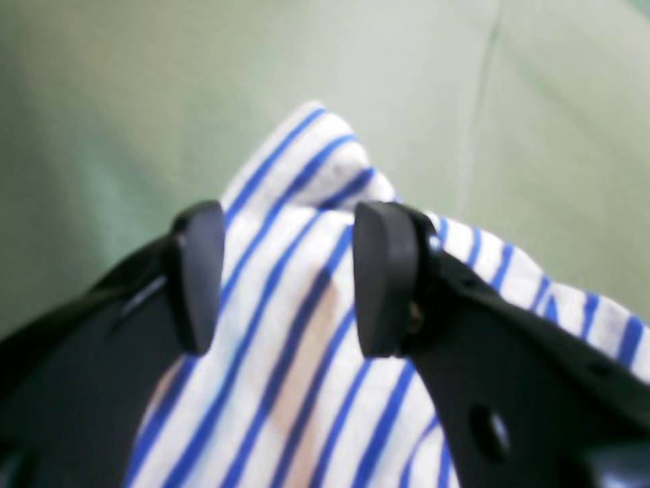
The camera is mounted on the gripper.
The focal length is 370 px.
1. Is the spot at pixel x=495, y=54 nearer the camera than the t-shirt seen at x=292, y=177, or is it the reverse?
It's the t-shirt seen at x=292, y=177.
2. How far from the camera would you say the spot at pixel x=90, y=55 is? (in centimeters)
That's 16.4 centimeters.
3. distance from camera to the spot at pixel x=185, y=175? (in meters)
I'd say 0.163 meters.
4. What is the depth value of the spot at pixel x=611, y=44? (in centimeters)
Roughly 29.7 centimeters.
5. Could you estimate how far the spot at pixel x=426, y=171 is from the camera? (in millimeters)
Maybe 205 millimeters.
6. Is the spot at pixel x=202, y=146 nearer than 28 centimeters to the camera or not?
Yes
